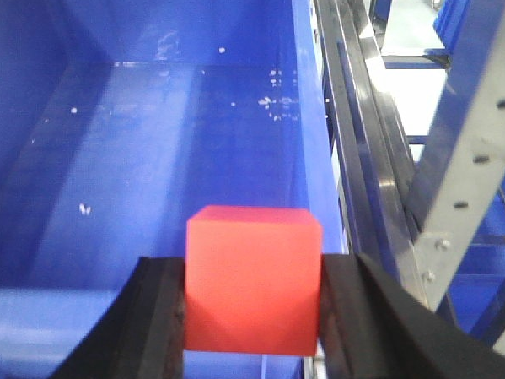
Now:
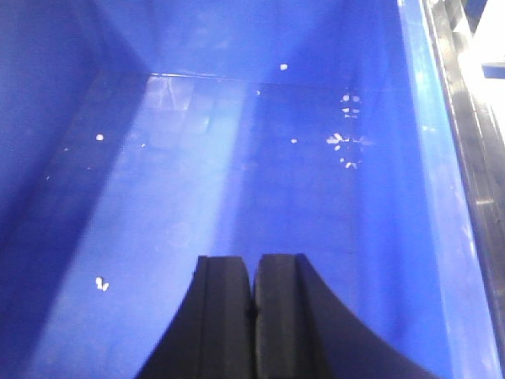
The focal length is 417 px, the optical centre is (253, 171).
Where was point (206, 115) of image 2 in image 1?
[162, 90]
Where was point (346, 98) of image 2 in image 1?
[273, 72]
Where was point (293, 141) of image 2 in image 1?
[233, 104]
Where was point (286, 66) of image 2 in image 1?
[223, 49]
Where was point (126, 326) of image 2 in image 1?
[106, 234]
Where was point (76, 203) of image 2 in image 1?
[58, 157]
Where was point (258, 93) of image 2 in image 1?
[203, 72]
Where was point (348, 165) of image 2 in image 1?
[275, 118]
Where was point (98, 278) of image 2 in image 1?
[81, 205]
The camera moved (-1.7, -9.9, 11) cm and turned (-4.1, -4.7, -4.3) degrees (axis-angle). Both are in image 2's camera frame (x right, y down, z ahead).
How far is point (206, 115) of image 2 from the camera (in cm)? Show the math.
Match in image 1: (162, 90)
Lens distortion: small
With the camera's turn undone = (162, 90) rotated by (4.1, 4.7, 4.3) degrees = (203, 55)
Shift in y = 55 − 115 = -60 px
Pixels from centre = 55 − 171 = -116 px
Depth = (focal length × move down − pixels from centre × move ahead) / shift = (417 × (-9.9) − (-116) × 11) / (-60) = (-4128.3 − (-1276)) / (-60) = -2852.3 / (-60) = 47.5 cm
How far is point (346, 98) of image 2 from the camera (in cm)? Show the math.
Match in image 1: (273, 72)
Lens distortion: small
With the camera's turn undone = (273, 72) rotated by (4.1, 4.7, 4.3) degrees = (317, 42)
Shift in y = 42 − 98 = -56 px
Pixels from centre = 42 − 171 = -129 px
Depth = (focal length × move down − pixels from centre × move ahead) / shift = (417 × (-9.9) − (-129) × 11) / (-56) = (-4128.3 − (-1419)) / (-56) = -2709.3 / (-56) = 48.4 cm
